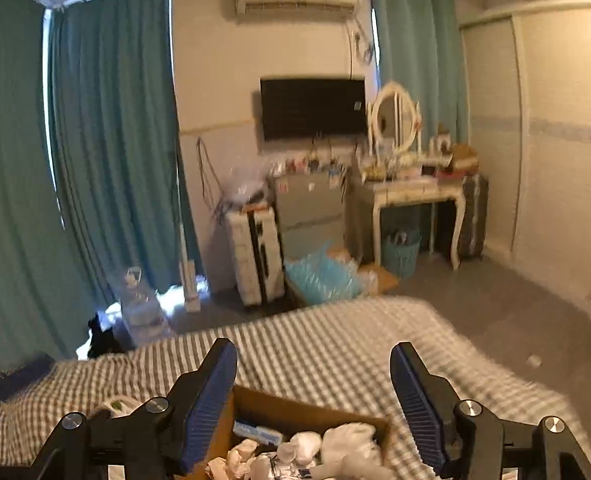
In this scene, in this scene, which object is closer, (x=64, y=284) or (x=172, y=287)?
(x=64, y=284)

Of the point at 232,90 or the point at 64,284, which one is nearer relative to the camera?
the point at 64,284

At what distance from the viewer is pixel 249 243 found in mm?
1761

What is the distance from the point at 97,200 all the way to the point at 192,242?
77.6cm

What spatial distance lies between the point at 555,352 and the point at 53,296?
2.821m

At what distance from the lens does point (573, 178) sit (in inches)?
52.78

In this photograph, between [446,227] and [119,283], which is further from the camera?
[446,227]

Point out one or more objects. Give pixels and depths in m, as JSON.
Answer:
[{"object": "blue tissue pack", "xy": [257, 431], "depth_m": 0.361}, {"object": "pale soft toy", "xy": [305, 445], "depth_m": 0.290}, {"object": "cardboard box", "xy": [315, 417], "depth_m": 0.342}, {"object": "bed", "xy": [355, 345], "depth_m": 0.561}]

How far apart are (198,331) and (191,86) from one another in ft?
5.179

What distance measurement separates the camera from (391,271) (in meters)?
2.056

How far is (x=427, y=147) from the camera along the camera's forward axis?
7.247ft

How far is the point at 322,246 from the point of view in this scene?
193.2 cm

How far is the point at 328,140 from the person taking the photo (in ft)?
6.872

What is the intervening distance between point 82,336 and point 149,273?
689 millimetres

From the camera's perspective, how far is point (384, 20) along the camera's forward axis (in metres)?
1.854

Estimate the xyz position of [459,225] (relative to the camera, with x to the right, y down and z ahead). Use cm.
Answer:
(120.5, -12.6, 206.1)

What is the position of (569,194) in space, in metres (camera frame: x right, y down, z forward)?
(1.749, -0.341, 1.398)

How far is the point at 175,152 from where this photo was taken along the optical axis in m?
1.949
